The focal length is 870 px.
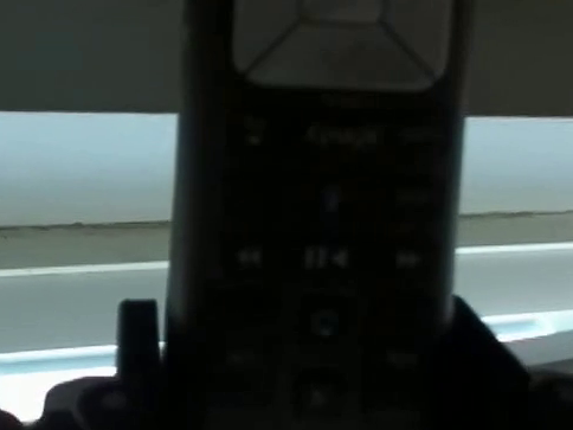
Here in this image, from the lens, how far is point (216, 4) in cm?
13.5

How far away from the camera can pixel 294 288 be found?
0.142 m

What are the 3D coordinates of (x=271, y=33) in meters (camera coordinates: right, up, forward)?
(-0.003, 0.028, 0.136)

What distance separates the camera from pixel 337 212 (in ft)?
0.465

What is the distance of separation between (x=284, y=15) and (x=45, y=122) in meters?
0.165

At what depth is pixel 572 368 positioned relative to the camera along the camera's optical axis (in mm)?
309

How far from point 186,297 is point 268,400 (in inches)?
0.85

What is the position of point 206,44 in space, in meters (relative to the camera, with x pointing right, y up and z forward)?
(-0.013, 0.027, 0.136)

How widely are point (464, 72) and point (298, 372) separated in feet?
0.179

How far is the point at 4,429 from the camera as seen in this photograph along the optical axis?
0.110 metres

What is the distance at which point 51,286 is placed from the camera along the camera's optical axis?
32.5 centimetres

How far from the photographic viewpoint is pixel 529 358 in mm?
314

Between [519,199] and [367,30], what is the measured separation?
0.293m

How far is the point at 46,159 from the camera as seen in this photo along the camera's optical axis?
0.296 metres

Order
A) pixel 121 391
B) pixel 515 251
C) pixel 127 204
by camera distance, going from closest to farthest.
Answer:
pixel 121 391 < pixel 127 204 < pixel 515 251

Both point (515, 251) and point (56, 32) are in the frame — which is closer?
point (56, 32)

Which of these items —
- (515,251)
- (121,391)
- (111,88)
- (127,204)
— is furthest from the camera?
(515,251)

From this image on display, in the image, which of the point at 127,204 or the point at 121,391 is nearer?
the point at 121,391

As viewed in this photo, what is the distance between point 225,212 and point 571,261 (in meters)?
0.328

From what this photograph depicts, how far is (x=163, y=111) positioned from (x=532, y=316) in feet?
0.688

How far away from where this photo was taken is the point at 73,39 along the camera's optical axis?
29.4cm

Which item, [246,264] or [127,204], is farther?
[127,204]

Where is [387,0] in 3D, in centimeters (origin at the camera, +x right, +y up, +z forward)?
(1.5, 3.3, 13.9)
